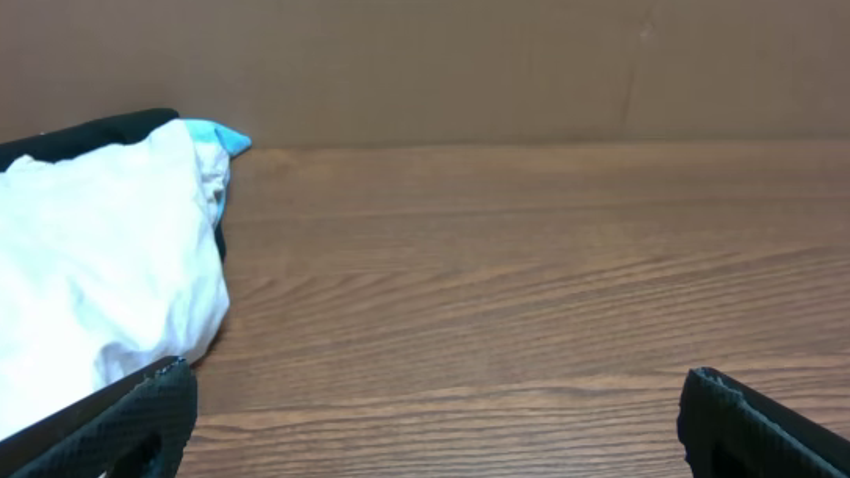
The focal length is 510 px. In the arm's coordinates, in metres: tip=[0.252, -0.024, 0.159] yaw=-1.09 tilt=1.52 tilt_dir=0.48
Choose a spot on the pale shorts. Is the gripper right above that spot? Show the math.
Pale shorts: at (47, 268)
Going straight down, the gripper lands: below the picture
Gap right in the picture ≈ -0.216 m
Gap up in the picture ≈ 0.163 m
Picture right, in the arm's axes = (cos(yaw), sin(yaw)) = (cos(-1.09), sin(-1.09)) = (0.462, -0.887)
Picture up, in the arm's axes = (-sin(yaw), cos(yaw)) = (0.887, 0.462)
Move = gap right × picture right + gap up × picture up = -0.216 × (0.462, -0.887) + 0.163 × (0.887, 0.462) = (0.045, 0.267) m
Target = tip + move = (0.252, -0.024) + (0.045, 0.267) = (0.297, 0.243) m
Length of the move = √(0.045² + 0.267²) = 0.271 m
Lined up (within 0.02 m)? 0.271 ≥ 0.02, so no
